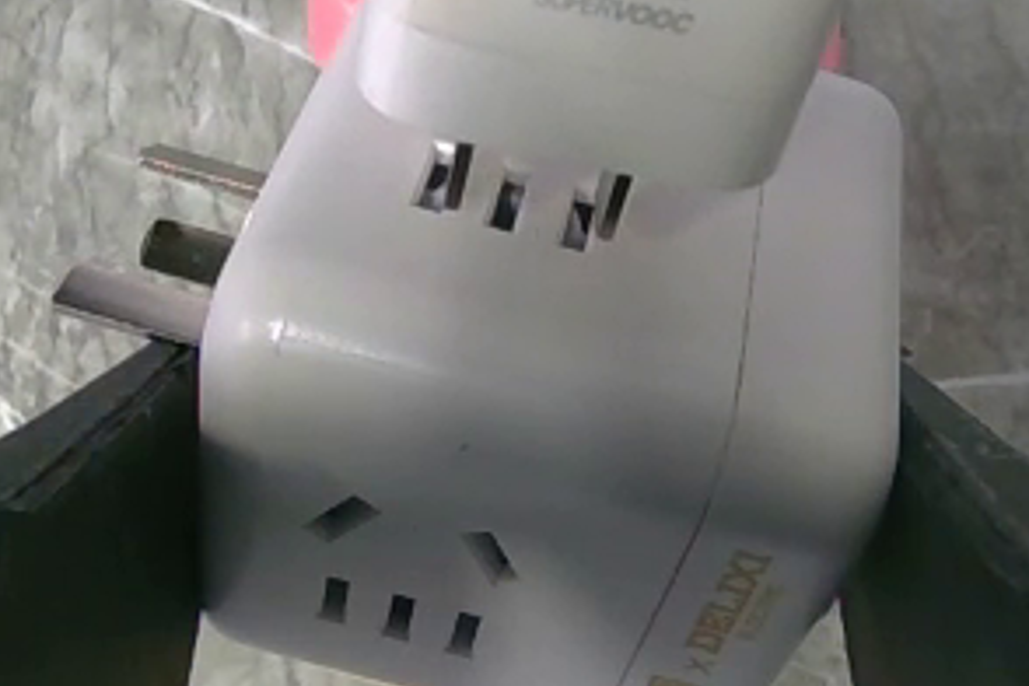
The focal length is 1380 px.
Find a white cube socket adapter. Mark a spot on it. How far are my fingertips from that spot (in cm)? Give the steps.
Where the fingertips would meet: at (535, 364), depth ≈ 14.9 cm
White cube socket adapter: at (551, 428), depth ≈ 10.8 cm
Ahead = object depth - fingertip depth = 10.8 - 14.9 = -4.1 cm
Right of the fingertips ≈ 0.3 cm
Down from the fingertips ≈ 0.0 cm
Total distance = sqrt(ahead^2 + right^2 + down^2) = sqrt((-4.1)^2 + 0.3^2 + 0.0^2) = 4.1 cm
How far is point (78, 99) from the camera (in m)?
0.343
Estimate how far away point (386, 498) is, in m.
0.115
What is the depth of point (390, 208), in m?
0.113
